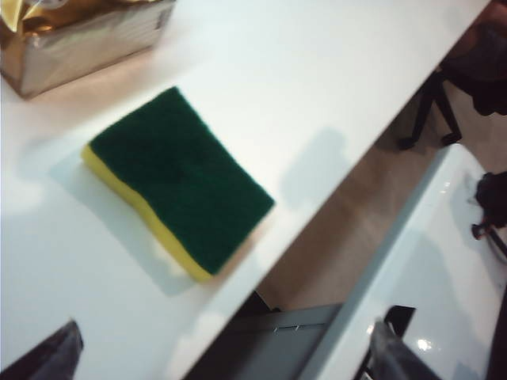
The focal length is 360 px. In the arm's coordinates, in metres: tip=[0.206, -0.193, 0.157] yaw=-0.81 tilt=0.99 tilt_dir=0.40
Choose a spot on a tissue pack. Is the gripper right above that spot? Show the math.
Tissue pack: pixel (88, 40)
Spot straight below the gripper: (129, 335)
Error right in the image ~ -0.055 m
Error up in the image ~ 0.147 m
Image right, in the arm's axes = (cos(yaw), sin(yaw)) = (cos(-0.81), sin(-0.81)) = (0.689, -0.724)
Image up, in the arm's axes = (-sin(yaw), cos(yaw)) = (0.724, 0.689)
Move = error right * image right + error up * image up = -0.055 * (0.689, -0.724) + 0.147 * (0.724, 0.689) = (0.069, 0.141) m
Goal = tip + move = (0.206, -0.193) + (0.069, 0.141) = (0.275, -0.052) m
Distance to move = sqrt(0.069**2 + 0.141**2) = 0.157 m
Lined up (within 0.02 m)? 0.157 >= 0.02, so no
